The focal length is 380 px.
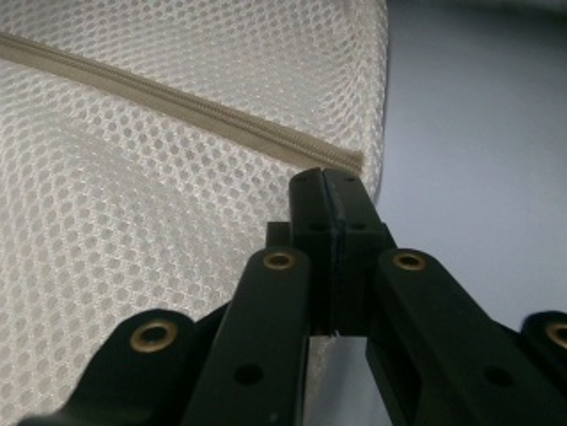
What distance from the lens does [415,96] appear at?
141 mm

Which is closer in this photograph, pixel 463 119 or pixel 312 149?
pixel 312 149

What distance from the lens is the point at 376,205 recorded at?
4.60 inches

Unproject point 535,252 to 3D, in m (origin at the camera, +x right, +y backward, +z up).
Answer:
(0.076, -0.112, -0.012)

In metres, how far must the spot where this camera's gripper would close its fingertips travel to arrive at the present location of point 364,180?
0.020

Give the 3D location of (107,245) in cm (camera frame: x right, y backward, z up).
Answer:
(-4.5, -10.0, -0.8)

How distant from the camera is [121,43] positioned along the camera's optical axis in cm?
14.0

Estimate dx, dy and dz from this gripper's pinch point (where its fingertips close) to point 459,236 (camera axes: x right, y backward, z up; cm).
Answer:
(3.9, -0.2, -0.1)

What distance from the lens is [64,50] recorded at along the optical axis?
13.4 cm

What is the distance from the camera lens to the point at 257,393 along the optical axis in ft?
0.152

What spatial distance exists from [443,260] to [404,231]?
0.045ft

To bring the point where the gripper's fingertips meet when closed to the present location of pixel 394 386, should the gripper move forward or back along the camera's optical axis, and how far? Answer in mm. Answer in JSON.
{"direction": "back", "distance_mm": 43}

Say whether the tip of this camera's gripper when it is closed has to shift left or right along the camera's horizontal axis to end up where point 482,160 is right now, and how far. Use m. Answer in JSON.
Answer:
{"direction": "right", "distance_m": 0.054}

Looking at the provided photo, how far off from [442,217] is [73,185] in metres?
0.108

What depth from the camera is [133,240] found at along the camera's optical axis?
101 millimetres

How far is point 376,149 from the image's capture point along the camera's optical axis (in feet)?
0.389

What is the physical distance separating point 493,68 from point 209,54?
11.1 centimetres

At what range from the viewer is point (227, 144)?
0.372 feet

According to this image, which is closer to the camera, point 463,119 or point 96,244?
point 96,244

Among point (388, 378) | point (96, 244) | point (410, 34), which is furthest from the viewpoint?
point (410, 34)

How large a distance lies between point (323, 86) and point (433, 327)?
0.097 metres

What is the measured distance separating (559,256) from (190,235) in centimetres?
10.8

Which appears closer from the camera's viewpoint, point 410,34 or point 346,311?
point 346,311

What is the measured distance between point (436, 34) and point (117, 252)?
149mm

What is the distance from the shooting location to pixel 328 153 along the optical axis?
116mm

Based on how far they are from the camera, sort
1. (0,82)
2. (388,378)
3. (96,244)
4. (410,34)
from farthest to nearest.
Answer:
1. (410,34)
2. (0,82)
3. (96,244)
4. (388,378)

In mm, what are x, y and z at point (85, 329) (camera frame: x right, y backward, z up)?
(-45, -89, -27)
